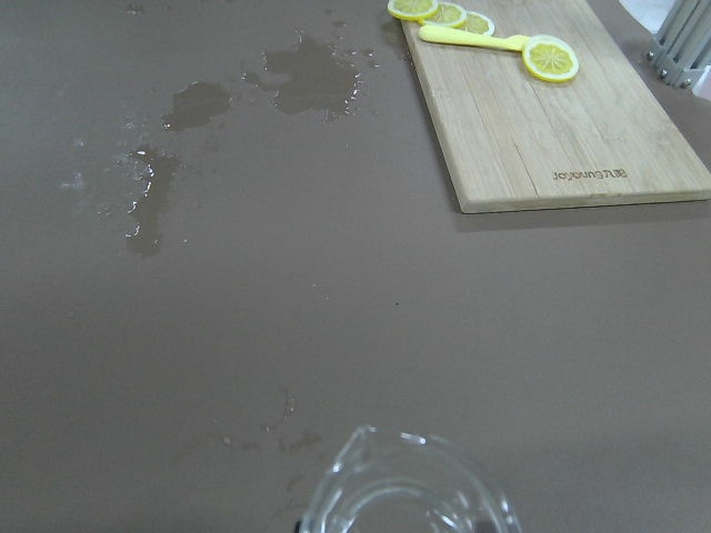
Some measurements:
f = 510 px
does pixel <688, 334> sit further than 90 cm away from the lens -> No.
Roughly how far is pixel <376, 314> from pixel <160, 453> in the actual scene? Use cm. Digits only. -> 16.8
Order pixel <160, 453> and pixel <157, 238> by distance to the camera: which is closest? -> pixel <160, 453>
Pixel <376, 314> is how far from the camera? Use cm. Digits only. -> 37.8
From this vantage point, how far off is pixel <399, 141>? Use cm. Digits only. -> 49.1
